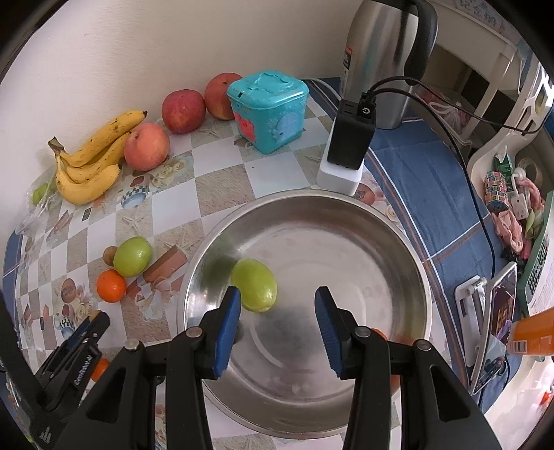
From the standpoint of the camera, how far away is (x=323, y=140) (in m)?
0.272

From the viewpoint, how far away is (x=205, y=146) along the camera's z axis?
27.4cm

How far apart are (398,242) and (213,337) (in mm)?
182

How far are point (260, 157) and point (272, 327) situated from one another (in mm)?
202

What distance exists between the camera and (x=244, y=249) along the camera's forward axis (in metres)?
0.209

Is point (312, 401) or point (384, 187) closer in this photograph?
point (312, 401)

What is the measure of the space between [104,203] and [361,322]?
38.3 centimetres

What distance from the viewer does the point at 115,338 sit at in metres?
0.181

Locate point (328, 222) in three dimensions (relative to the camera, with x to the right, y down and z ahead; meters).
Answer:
(0.054, -0.016, 0.212)

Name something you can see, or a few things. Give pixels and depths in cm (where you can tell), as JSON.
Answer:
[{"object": "table", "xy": [221, 179], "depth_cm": 24.9}, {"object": "blue cloth", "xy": [425, 179], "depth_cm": 24.3}, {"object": "white chair", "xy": [498, 52]}]

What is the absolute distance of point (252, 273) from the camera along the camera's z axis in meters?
0.174

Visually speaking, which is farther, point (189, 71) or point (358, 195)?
point (189, 71)

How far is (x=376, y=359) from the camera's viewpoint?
0.191 feet

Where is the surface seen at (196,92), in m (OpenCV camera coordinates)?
(-0.124, -0.227, 0.259)

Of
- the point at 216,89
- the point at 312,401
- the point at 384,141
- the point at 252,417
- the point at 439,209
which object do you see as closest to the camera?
the point at 252,417

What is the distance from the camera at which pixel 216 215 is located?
0.231 m

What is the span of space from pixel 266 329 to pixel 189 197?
0.174 m

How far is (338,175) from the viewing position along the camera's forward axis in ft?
0.702
